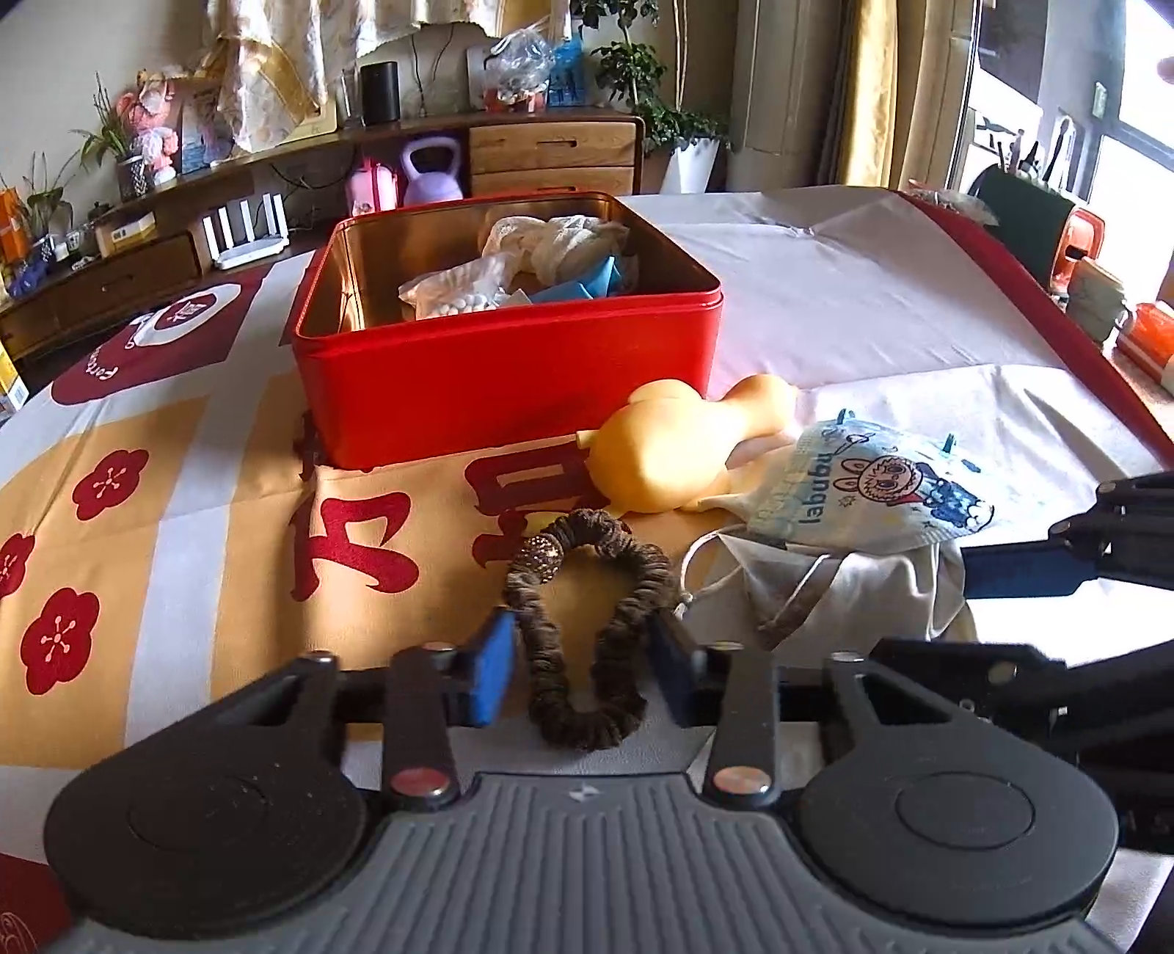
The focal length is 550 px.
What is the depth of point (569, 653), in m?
0.158
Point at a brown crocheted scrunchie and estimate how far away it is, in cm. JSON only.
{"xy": [564, 726], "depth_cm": 13.6}
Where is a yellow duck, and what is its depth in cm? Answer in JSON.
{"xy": [658, 455], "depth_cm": 18.6}
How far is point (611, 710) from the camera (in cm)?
13.8
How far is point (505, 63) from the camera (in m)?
1.231
